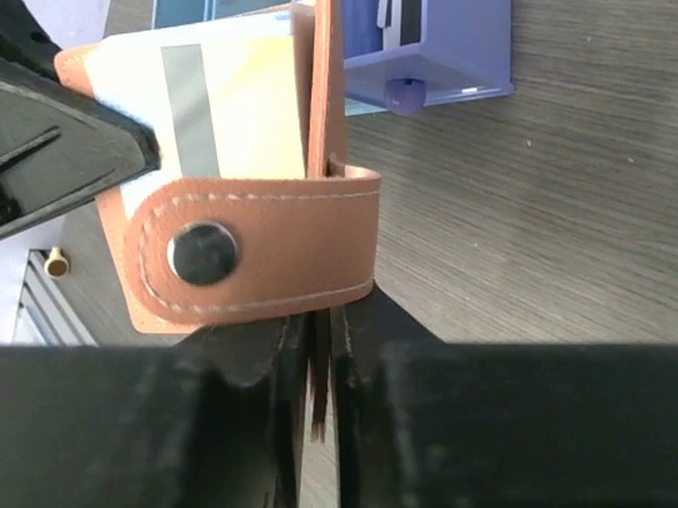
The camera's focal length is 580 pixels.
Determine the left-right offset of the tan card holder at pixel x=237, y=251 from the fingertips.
1.0 cm to the left

